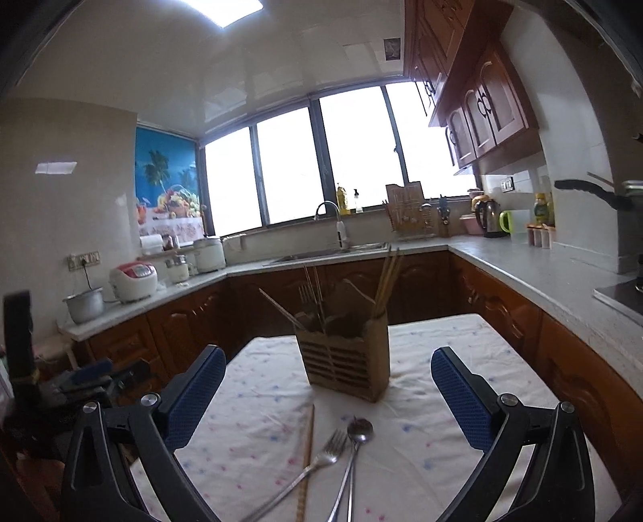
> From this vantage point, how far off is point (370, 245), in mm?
1798 mm or so.
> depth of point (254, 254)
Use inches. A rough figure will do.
Somewhere near 86 in.
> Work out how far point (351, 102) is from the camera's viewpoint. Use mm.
Roughly 1859 mm.
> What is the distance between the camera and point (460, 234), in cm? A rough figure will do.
Somewhere near 161 cm.
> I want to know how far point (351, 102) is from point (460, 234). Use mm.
They're about 1511 mm apart.
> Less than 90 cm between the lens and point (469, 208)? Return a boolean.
false
